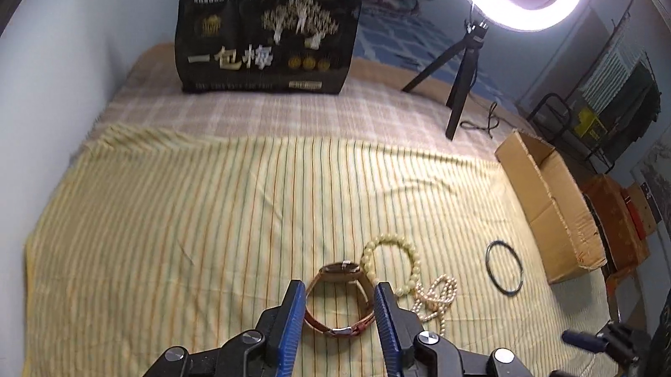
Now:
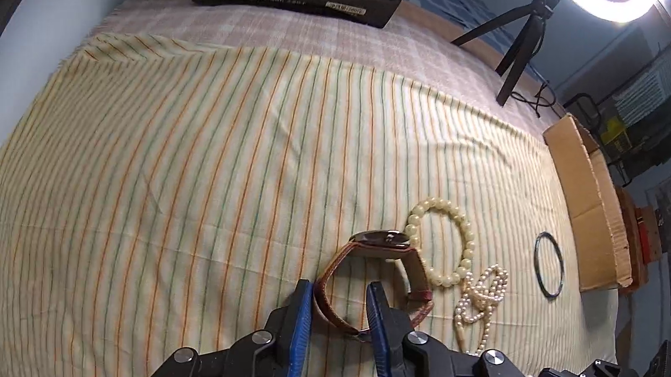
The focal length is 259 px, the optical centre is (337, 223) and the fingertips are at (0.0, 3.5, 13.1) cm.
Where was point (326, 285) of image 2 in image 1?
[309, 302]
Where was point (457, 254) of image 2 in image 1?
[406, 272]
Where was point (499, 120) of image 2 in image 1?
[444, 155]
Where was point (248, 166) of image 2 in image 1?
[249, 229]
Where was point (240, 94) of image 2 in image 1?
[235, 177]
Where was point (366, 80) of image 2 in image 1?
[325, 151]
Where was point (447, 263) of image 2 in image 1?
[399, 279]
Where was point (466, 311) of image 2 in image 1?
[420, 313]
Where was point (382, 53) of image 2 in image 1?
[338, 121]
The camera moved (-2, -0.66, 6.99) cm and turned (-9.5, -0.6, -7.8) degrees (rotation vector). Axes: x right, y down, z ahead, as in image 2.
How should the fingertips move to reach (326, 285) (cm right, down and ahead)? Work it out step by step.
Same point in image 1: (309, 302)
Lens distortion: too large to triangulate
Depth ≈ 13.0 cm
Right of the camera = (x − centre x) × depth / focal length = (326 − 337) × 13.0 / 259 = -0.6 cm
Down from the camera = (y − centre y) × depth / focal length = (285 − 223) × 13.0 / 259 = 3.1 cm
From the fingertips = (right, down, depth) − fingertips = (-0.6, 3.1, 13.0) − (0.0, 3.5, 13.1) = (-0.6, -0.4, -0.1) cm
Is that point where the fingertips would close? yes
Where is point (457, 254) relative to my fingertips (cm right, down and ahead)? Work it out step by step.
Same point in image 1: (406, 272)
Lens distortion: too large to triangulate
Depth ≈ 16.3 cm
Right of the camera ≈ 8.2 cm
Down from the camera ≈ 2.1 cm
From the fingertips = (right, down, depth) − fingertips = (8.2, 2.1, 16.3) − (0.0, 3.5, 13.1) = (8.2, -1.4, 3.2) cm
Is that point where the fingertips would close? no
